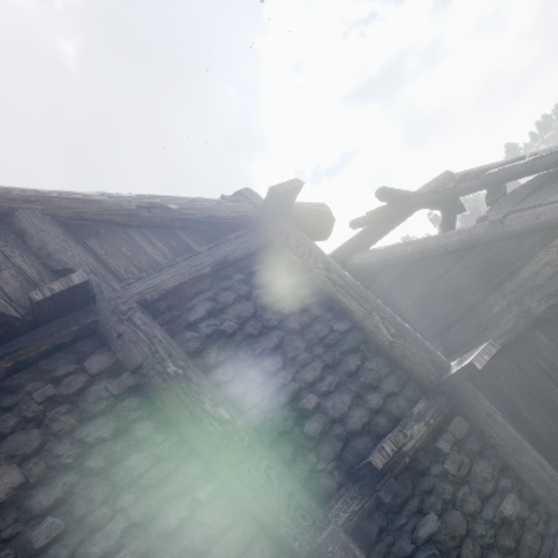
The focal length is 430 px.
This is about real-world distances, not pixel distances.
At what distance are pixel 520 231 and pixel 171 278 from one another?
211 inches

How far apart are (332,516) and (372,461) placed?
599 millimetres

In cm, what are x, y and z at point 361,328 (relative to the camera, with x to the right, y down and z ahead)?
(97, 60, 506)

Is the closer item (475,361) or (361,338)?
(475,361)

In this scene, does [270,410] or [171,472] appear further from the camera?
[270,410]

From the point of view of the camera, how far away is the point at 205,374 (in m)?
4.10

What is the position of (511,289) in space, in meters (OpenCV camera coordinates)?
(3.81, 0.21, 7.20)

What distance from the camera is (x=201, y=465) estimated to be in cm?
353

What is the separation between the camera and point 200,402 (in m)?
3.72

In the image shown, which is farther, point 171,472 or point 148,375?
point 148,375

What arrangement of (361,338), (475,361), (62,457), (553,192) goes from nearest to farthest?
(62,457) → (475,361) → (361,338) → (553,192)

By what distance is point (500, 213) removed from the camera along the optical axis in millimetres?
7141

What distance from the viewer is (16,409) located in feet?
11.1

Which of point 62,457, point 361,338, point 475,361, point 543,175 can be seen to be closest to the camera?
point 62,457

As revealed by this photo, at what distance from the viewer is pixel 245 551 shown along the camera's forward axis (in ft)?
10.5

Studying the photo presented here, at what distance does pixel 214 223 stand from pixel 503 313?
5.20 metres

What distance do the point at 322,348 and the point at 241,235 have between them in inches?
68.6

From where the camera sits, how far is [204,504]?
3.34 meters

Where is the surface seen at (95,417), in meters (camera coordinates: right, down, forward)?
(-1.58, 1.19, 3.55)

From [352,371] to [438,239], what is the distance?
409 centimetres

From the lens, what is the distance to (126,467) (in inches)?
132

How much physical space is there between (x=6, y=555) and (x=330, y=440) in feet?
9.01

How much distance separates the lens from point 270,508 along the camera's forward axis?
334 cm
